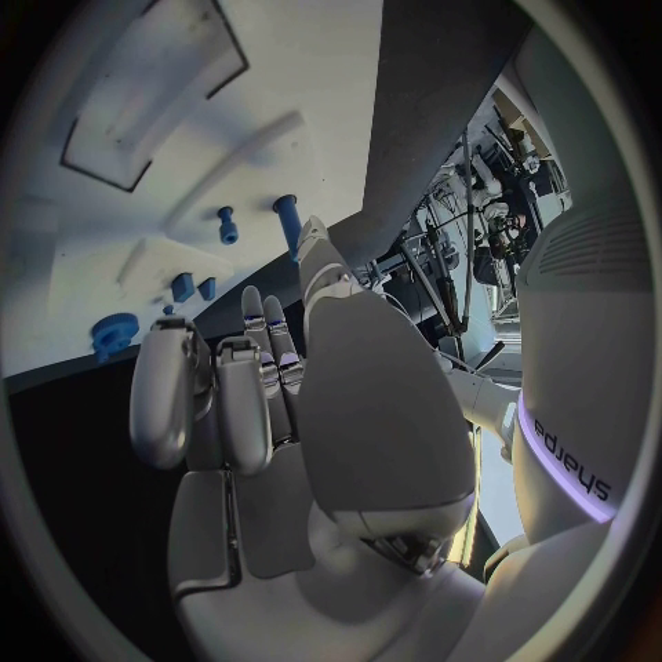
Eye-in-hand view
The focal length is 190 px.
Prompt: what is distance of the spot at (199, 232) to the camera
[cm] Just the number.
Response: 11.7

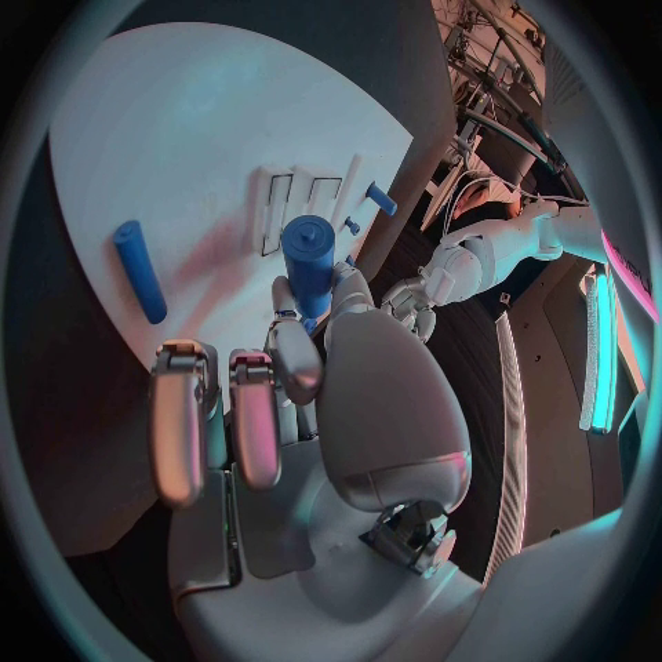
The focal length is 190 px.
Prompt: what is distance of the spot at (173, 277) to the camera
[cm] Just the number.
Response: 9.5

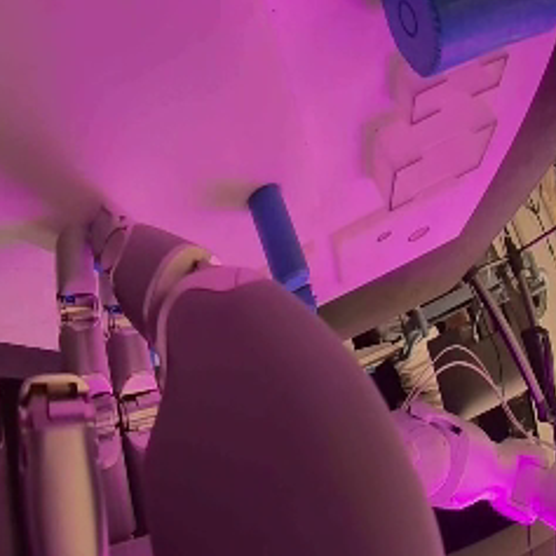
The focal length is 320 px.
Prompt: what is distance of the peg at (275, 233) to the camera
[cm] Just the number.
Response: 13.9

